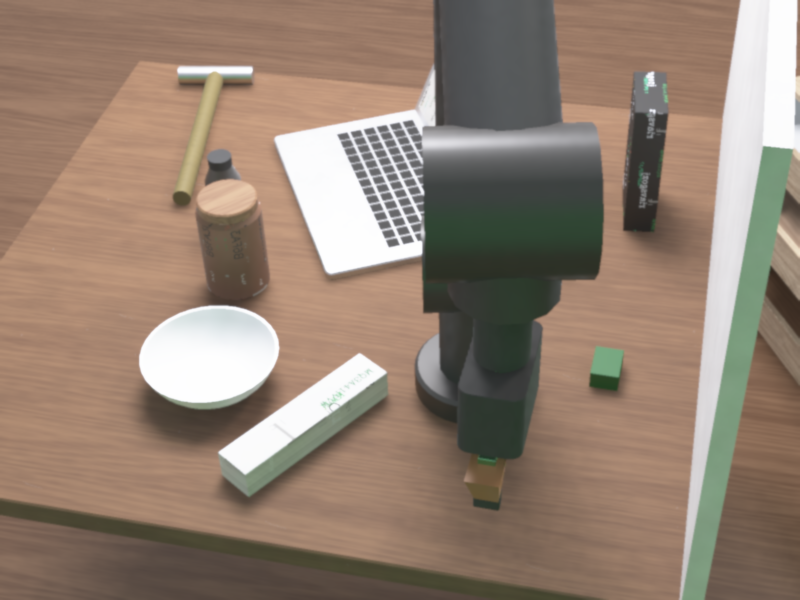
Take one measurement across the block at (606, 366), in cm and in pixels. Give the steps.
Actual size ≈ 4.8 cm
Edge pixels: (603, 388), (609, 348)
Size in the image = sqrt((609 - 603)^2 + (388 - 348)^2) = 40 px
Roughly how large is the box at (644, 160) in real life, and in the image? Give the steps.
Actual size ≈ 20.1 cm
Edge pixels: (637, 231), (653, 72)
Size in the image = sqrt((653 - 637)^2 + (231 - 72)^2) = 160 px
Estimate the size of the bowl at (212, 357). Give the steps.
Actual size ≈ 15.2 cm
Edge pixels: (140, 357), (276, 357)
Size in the image = 276 - 140 = 136 px
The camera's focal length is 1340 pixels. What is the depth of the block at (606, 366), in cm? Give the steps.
Depth = focal length * actual size / size in the image = 1340 * 4.8 / 40 = 160.8 cm
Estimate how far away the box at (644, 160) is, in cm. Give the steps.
Depth = focal length * actual size / size in the image = 1340 * 20.1 / 160 = 168.3 cm
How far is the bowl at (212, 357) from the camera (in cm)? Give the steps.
Depth = focal length * actual size / size in the image = 1340 * 15.2 / 136 = 149.8 cm
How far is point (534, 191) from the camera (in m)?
0.812
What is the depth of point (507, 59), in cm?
85.3
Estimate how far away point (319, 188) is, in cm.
177.8
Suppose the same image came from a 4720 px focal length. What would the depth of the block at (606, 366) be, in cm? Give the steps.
Depth = focal length * actual size / size in the image = 4720 * 4.8 / 40 = 566.4 cm
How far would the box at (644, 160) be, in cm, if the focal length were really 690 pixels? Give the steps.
Depth = focal length * actual size / size in the image = 690 * 20.1 / 160 = 86.7 cm
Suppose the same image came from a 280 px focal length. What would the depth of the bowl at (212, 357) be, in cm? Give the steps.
Depth = focal length * actual size / size in the image = 280 * 15.2 / 136 = 31.3 cm
